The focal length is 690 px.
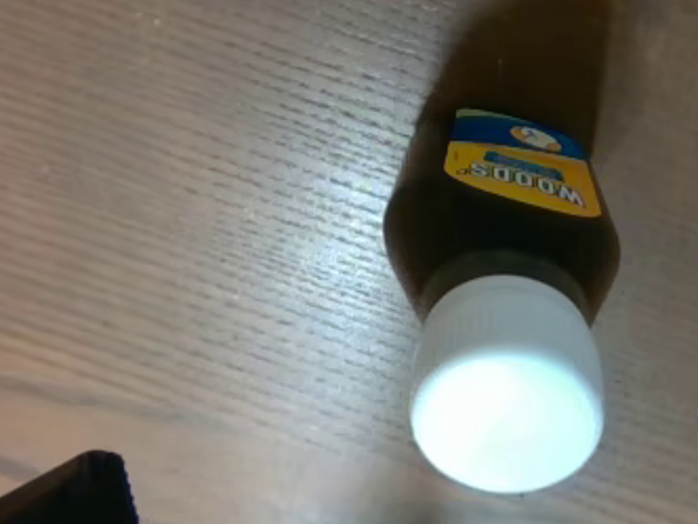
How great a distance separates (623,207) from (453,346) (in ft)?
0.401

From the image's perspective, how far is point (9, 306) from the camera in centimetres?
25.9

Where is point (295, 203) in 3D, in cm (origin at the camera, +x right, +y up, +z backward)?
(-1.6, 1.9, -21.9)

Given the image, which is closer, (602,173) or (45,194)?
(602,173)

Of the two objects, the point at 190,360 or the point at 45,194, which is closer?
the point at 45,194

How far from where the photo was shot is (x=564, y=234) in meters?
0.127

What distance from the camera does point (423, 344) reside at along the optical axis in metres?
0.111

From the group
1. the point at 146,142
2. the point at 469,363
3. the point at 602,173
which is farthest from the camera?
the point at 146,142

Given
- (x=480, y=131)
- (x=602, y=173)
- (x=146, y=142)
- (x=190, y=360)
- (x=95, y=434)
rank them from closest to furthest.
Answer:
(x=480, y=131), (x=602, y=173), (x=146, y=142), (x=190, y=360), (x=95, y=434)

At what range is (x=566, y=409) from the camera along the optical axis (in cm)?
10.2

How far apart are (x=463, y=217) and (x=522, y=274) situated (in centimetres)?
2.2

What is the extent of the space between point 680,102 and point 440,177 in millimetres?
90

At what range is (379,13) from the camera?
0.614 ft

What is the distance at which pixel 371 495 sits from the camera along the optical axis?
10.84 inches

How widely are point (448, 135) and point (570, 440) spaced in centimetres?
8.7

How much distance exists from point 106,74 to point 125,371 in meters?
0.110

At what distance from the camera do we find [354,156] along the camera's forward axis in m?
0.208

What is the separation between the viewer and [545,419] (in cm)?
10.3

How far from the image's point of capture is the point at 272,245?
0.747ft

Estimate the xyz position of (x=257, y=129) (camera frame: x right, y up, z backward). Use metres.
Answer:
(-0.027, 0.040, -0.210)

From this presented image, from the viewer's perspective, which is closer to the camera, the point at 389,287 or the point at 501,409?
the point at 501,409

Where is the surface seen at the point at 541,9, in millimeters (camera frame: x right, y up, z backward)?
(52, 68, -178)

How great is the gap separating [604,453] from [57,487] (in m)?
0.210
